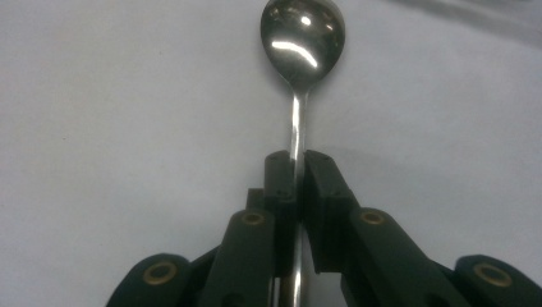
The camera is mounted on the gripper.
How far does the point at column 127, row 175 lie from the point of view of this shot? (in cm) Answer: 11.9 cm.
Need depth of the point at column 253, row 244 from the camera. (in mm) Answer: 58 mm.
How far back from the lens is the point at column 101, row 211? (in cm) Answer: 11.7 cm.
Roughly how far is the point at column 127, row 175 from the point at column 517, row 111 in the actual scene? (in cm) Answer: 16.8 cm.
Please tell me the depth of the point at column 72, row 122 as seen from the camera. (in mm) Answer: 125 mm.
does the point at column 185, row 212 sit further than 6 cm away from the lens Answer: Yep.
